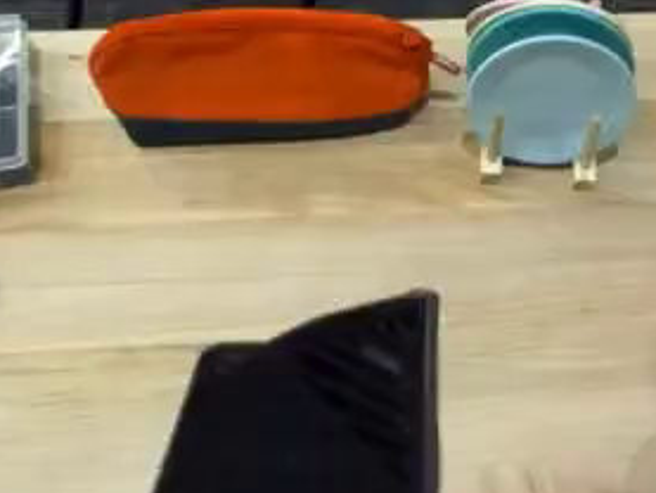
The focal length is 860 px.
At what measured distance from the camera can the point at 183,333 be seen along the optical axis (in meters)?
0.593

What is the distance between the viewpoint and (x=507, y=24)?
0.541 metres

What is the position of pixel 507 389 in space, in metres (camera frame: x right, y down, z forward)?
(0.117, 0.093, 0.552)

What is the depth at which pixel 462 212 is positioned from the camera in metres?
0.612

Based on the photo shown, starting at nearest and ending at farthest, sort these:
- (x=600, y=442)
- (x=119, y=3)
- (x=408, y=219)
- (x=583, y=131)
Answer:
(x=600, y=442) → (x=583, y=131) → (x=408, y=219) → (x=119, y=3)

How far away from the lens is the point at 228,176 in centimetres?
64.4

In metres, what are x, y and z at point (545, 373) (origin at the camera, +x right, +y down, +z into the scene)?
(0.143, 0.083, 0.554)

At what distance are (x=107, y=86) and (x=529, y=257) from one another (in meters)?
0.317

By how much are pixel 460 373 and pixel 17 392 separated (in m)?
0.285

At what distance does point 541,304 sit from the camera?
57.5cm

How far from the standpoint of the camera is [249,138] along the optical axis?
65.0 centimetres

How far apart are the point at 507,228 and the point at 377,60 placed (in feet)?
0.489

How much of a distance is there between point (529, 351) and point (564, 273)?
2.50 inches

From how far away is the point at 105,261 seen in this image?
0.622 metres

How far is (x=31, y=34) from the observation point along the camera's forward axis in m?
0.722

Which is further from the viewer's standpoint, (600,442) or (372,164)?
(372,164)

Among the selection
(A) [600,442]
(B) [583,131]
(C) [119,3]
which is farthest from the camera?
(C) [119,3]

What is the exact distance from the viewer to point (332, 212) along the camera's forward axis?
62.2 centimetres

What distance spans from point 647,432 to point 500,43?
0.265 metres

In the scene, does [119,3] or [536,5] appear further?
[119,3]

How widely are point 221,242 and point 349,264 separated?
0.092 metres

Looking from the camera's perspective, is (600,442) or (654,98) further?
(654,98)

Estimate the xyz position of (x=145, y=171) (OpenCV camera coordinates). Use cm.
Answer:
(-13.1, -5.5, 65.2)
